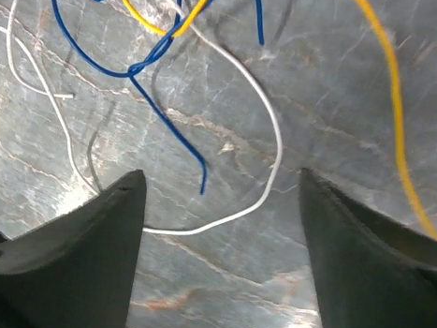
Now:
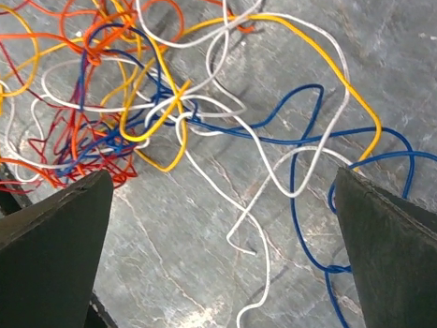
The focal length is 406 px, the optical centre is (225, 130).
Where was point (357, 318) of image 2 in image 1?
[189, 128]
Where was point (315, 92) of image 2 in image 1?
out of view
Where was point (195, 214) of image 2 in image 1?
[4, 75]
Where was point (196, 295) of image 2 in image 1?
[43, 166]
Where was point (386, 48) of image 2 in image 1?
out of view
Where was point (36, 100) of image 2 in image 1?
out of view
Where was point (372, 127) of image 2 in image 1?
out of view
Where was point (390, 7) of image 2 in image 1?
out of view
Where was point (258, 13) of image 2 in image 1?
out of view
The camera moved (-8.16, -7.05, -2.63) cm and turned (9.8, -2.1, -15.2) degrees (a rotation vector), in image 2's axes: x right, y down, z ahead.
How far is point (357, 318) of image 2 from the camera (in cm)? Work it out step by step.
Same point in image 1: (189, 128)
Lens distortion: small
With the camera's turn undone = (189, 128) rotated by (-9.8, 2.1, 15.2) degrees = (196, 190)
Disparity in x = 196 - 357 = -161 px
Pixels from centre = 196 - 225 = -29 px
Depth = (focal length × move right - pixels from centre × move ahead) / disparity = (406 × (-8.16) - (-29) × (-2.63)) / (-161) = (-3312.96 - 76.27) / (-161) = -3389.23 / (-161) = 21.1 cm
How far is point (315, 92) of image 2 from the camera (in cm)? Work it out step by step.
Same point in image 1: out of view, so can't triangulate
Depth ≈ 20.4 cm
